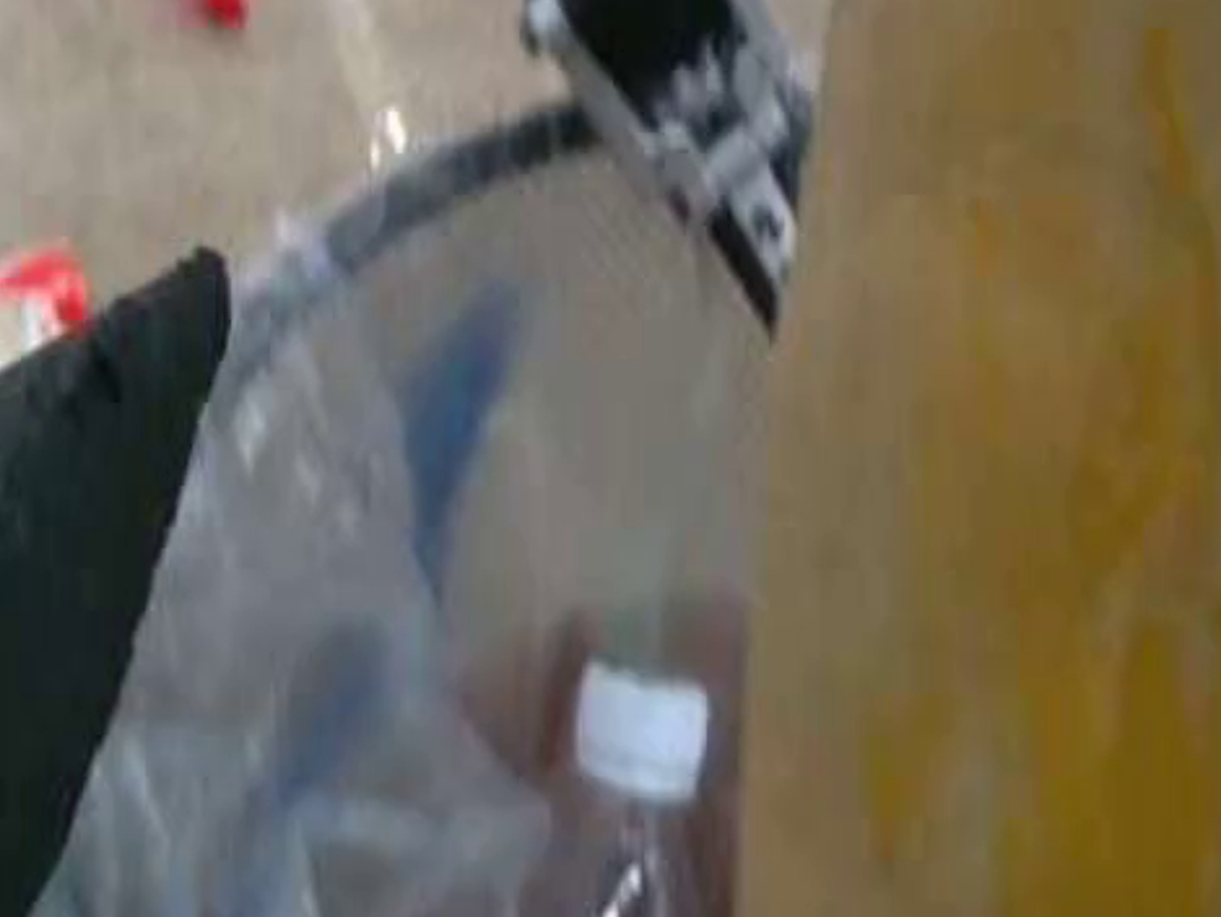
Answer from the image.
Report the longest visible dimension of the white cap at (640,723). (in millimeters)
That's around 32 mm.
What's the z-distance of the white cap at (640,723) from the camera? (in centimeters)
I'd say 30.1 cm.
